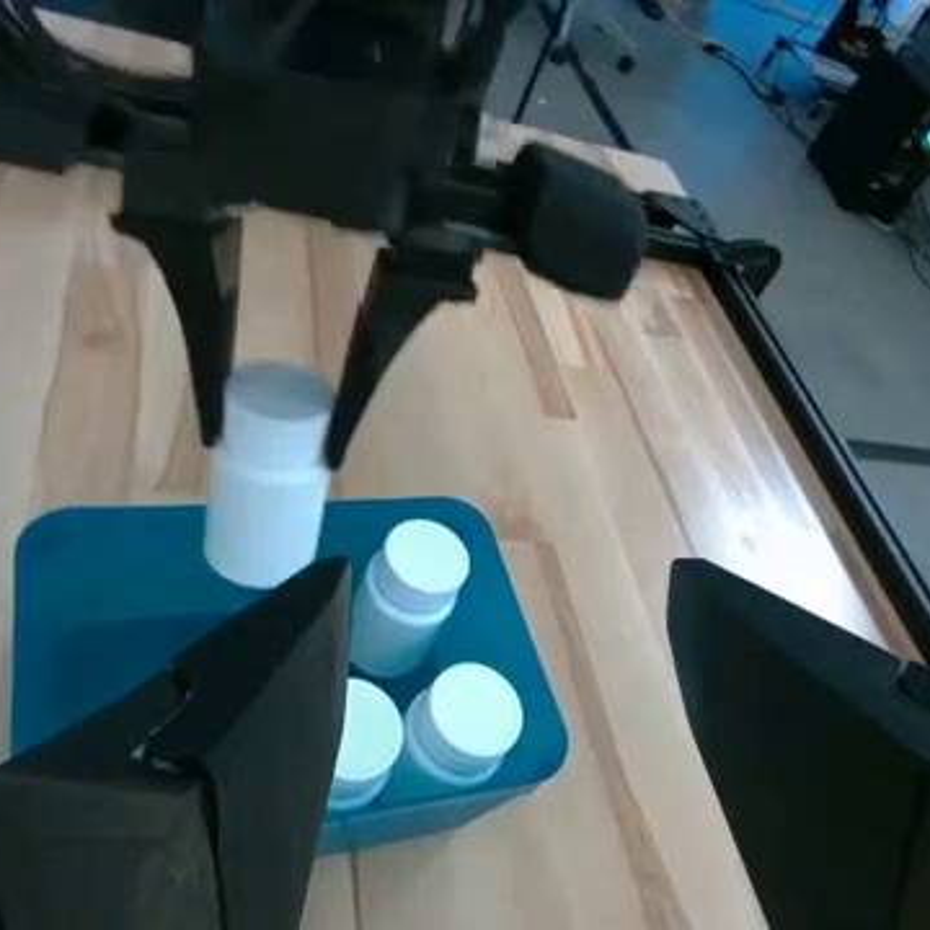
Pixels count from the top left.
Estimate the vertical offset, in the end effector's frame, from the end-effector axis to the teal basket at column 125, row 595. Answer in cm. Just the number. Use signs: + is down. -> 11.6
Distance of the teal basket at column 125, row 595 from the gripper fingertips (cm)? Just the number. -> 27.7
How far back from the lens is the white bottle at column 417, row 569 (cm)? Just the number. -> 33.0
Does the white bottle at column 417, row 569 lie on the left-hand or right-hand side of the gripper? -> left
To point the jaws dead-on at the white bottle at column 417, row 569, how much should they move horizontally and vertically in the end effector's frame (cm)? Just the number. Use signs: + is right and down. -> -2.4, 10.0
